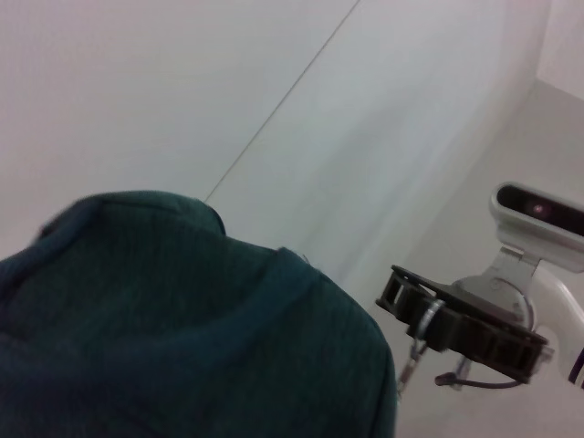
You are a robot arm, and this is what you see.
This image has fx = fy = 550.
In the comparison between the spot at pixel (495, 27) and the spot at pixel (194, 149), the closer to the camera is the spot at pixel (194, 149).
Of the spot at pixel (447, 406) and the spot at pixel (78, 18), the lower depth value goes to the spot at pixel (78, 18).
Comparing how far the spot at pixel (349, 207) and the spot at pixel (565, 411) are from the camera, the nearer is the spot at pixel (349, 207).
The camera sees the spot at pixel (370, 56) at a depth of 77.0 centimeters.
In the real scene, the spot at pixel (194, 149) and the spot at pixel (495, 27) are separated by 81.9 centimeters, point to point.
